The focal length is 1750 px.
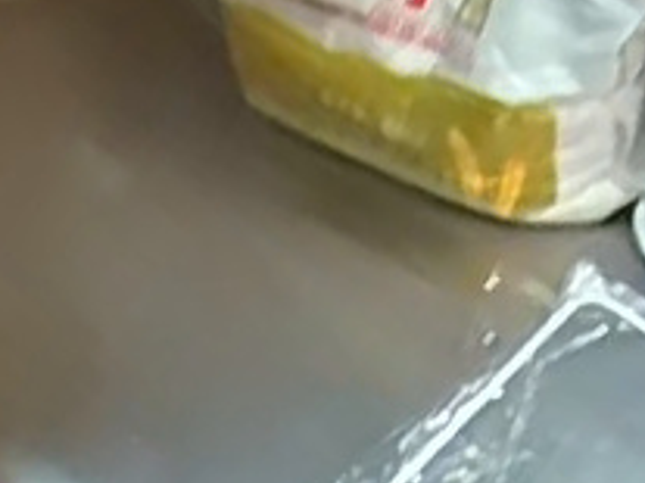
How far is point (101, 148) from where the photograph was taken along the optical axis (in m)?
1.068

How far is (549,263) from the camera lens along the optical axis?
0.798 m

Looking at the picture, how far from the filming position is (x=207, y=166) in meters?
1.049

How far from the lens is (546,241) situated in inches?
31.12

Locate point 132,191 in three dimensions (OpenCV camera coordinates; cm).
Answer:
(-11.8, -3.1, 108.3)

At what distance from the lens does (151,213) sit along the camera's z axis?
3.577ft

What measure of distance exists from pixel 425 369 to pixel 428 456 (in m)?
0.366

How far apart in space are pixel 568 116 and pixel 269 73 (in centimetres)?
14.8

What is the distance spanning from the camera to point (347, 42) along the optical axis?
0.762 meters

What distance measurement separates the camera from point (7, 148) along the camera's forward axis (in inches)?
42.64

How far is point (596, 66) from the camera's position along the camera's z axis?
70.4cm

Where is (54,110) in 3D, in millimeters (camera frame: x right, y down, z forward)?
(-163, -79, 1058)

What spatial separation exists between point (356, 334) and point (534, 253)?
9.61 inches

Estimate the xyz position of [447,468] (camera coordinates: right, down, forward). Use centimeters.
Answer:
(4.5, 8.3, 64.0)

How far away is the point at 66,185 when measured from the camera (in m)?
1.094
